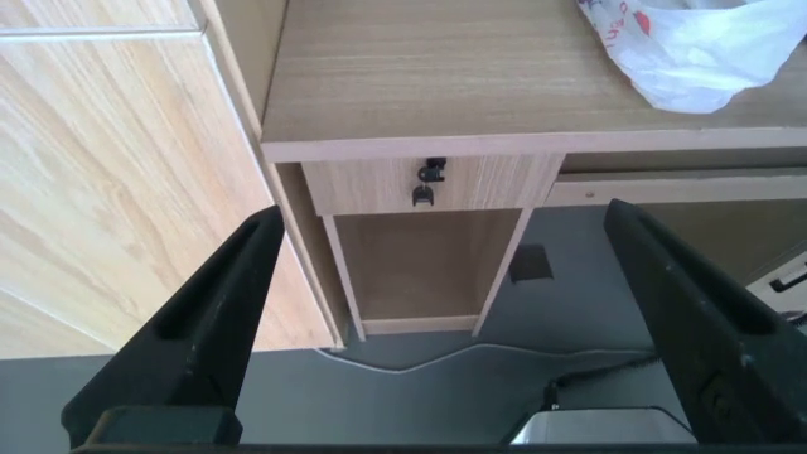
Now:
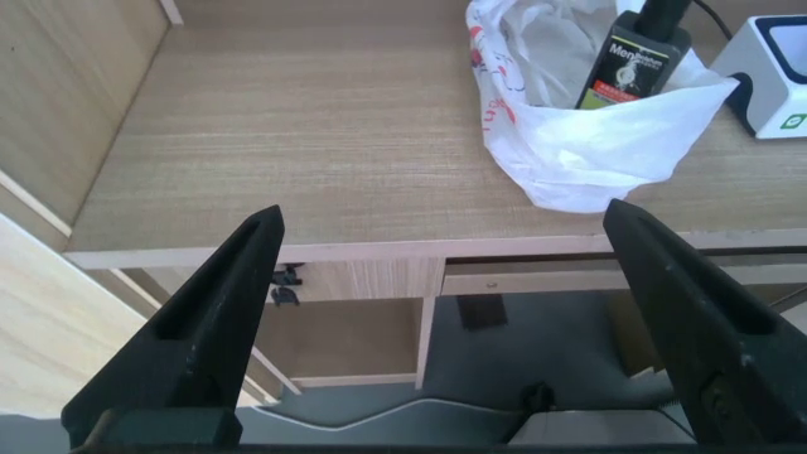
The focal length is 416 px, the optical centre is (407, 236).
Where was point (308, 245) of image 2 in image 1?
[466, 136]
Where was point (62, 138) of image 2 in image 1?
[253, 47]
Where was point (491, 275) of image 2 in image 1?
[595, 183]
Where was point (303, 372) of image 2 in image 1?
[374, 315]
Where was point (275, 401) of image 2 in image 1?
[342, 347]
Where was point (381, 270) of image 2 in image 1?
[506, 174]
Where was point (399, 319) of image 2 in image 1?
[458, 268]
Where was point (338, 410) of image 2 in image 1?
[401, 354]
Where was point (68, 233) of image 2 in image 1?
[260, 130]
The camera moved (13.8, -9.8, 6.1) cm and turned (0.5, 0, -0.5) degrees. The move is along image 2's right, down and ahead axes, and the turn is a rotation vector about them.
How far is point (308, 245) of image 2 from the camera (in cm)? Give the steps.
Match in image 1: (466, 136)
Lens distortion: small
Without the rotation = (466, 136) rotated by (-0.5, 0, 0.5) degrees = (467, 140)
Disparity in x = 467 − 308 = 159 px
Pixels from centre = 467 − 407 = 60 px
Depth = (focal length × move right − pixels from centre × move ahead) ÷ disparity = (416 × 13.8 − 60 × 6.1) ÷ 159 = (5740.8 − 366) ÷ 159 = 5374.8 ÷ 159 = 33.8 cm
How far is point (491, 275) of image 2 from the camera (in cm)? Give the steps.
Match in image 1: (595, 183)
Lens distortion: small
Without the rotation = (595, 183) rotated by (-0.5, 0, 0.5) degrees = (595, 188)
Disparity in x = 595 − 491 = 104 px
Pixels from centre = 595 − 407 = 188 px
Depth = (focal length × move right − pixels from centre × move ahead) ÷ disparity = (416 × 13.8 − 188 × 6.1) ÷ 104 = (5740.8 − 1146.8) ÷ 104 = 4594 ÷ 104 = 44.2 cm
